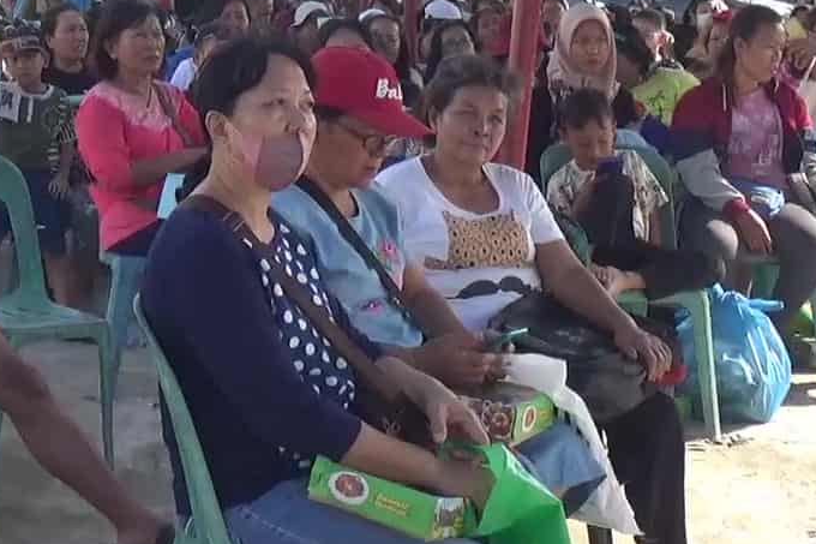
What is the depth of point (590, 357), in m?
2.977
